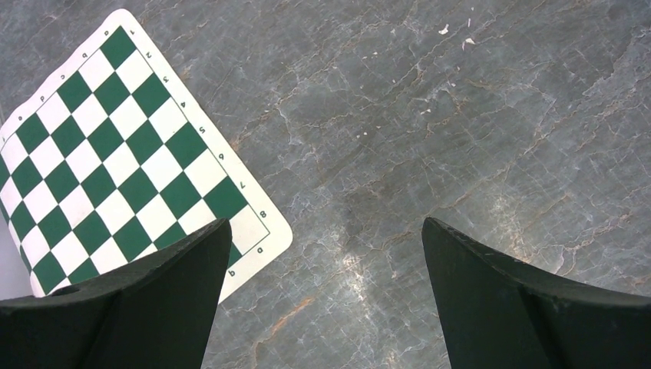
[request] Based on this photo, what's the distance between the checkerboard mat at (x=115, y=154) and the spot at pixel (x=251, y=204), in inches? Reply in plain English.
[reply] As the crow flies, the checkerboard mat at (x=115, y=154) to the spot at pixel (x=251, y=204) is 6.8in.
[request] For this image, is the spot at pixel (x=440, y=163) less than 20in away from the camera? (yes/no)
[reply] Yes.
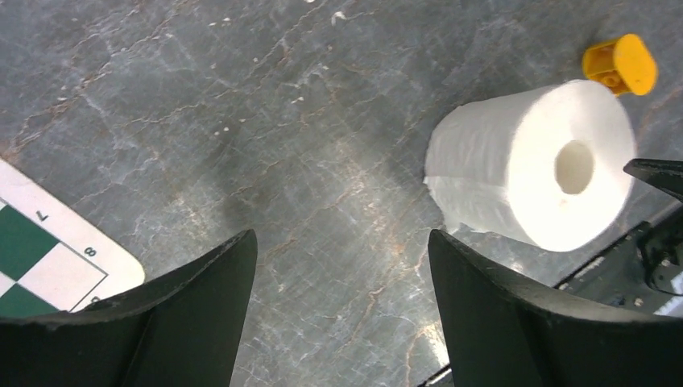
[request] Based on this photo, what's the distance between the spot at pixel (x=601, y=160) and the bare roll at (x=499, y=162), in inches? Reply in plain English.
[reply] As the crow flies, the spot at pixel (x=601, y=160) to the bare roll at (x=499, y=162) is 3.1in.
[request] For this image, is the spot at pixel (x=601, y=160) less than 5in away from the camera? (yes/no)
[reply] No.
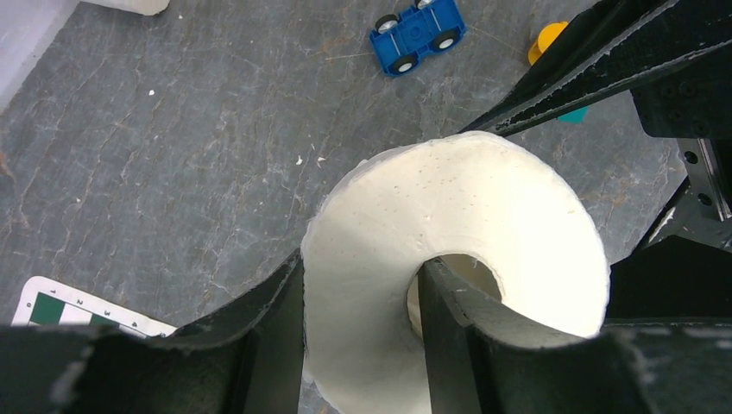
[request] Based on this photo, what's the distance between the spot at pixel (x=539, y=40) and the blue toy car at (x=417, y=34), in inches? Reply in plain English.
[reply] As the crow flies, the spot at pixel (x=539, y=40) to the blue toy car at (x=417, y=34) is 4.9in.
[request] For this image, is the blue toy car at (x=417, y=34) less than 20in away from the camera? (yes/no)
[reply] Yes.
